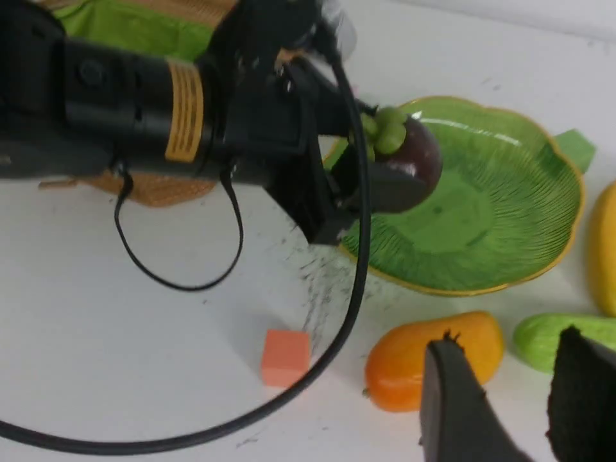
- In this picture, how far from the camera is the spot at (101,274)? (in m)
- ~0.577 m
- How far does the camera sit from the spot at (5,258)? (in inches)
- ~23.5 in
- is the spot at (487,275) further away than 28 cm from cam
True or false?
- True
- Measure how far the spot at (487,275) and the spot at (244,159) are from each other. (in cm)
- ~31.4 cm
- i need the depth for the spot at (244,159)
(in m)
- ~0.299 m
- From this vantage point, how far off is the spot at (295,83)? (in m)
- ~0.314 m
